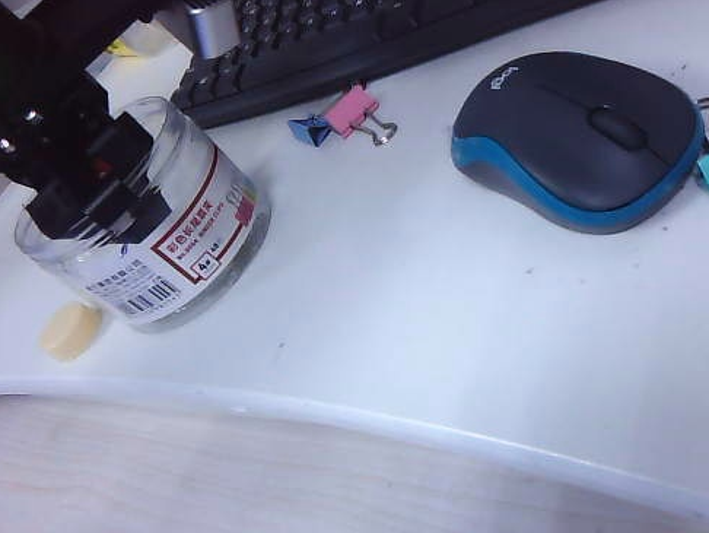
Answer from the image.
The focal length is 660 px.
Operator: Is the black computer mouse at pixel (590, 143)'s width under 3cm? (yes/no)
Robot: no
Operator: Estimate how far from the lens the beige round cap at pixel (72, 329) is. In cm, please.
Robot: 36.1cm
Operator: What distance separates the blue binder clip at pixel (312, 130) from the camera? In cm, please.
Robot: 36.2cm
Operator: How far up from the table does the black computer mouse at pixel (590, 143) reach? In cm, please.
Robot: 3.8cm
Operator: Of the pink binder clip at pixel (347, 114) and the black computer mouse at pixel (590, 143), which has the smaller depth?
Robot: the black computer mouse
